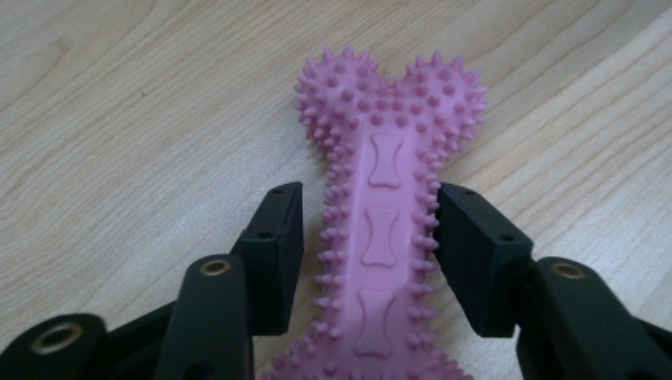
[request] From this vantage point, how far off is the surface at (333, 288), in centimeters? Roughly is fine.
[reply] roughly 7 cm
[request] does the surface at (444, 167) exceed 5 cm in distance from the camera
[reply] yes
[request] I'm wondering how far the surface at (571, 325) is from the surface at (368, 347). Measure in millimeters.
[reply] roughly 35 mm
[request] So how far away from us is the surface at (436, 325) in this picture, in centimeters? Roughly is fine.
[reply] roughly 11 cm
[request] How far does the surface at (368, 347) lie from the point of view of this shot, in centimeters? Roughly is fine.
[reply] roughly 7 cm
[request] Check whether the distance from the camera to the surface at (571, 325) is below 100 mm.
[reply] yes
